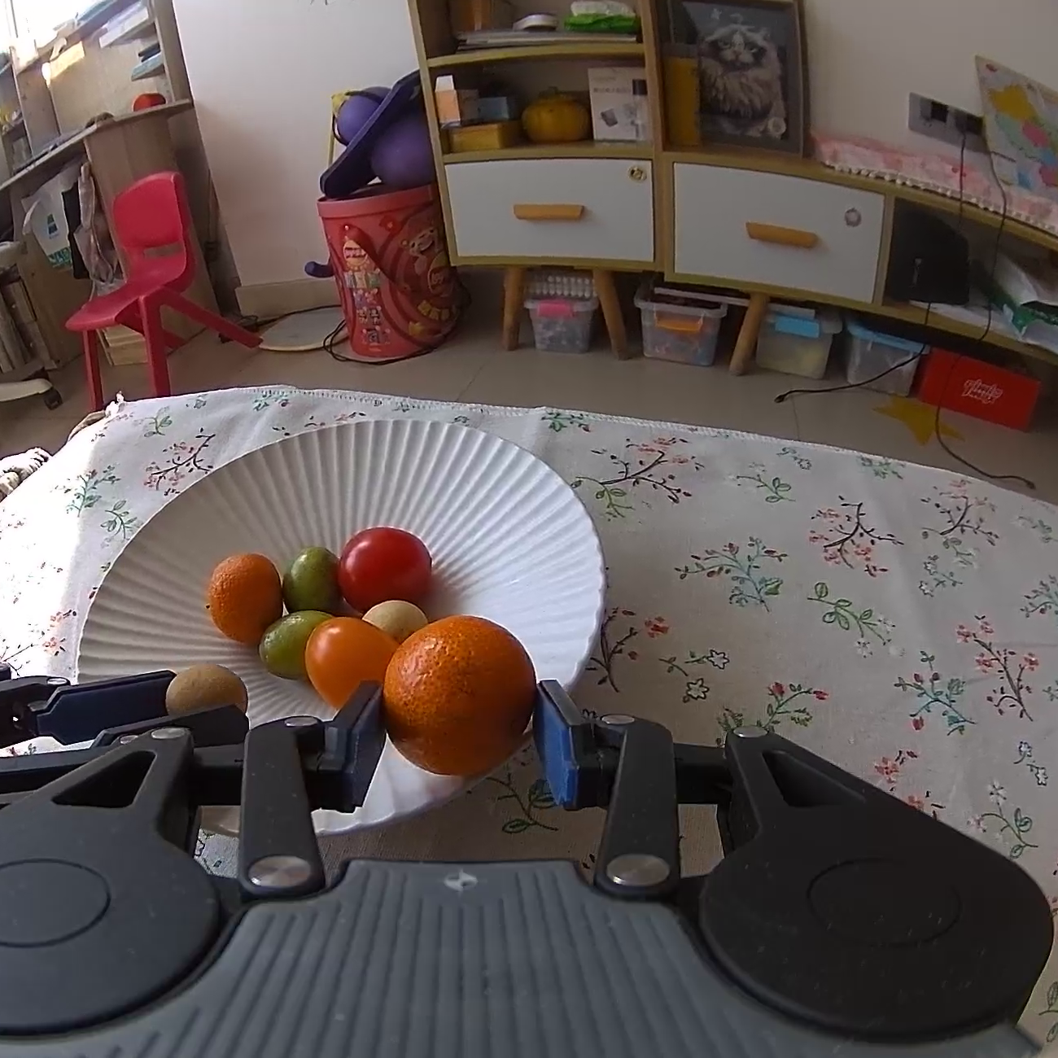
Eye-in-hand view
**Question:** Would a coin placed midway between the smaller orange seen at (243, 596) and the large orange seen at (461, 681) be on the right of the large orange seen at (461, 681) in the photo?
**Answer:** no

**Question:** Would 'it's to the left of the large orange seen at (461, 681)' be a correct hint for locating the smaller orange seen at (243, 596) in this photo?
**Answer:** yes

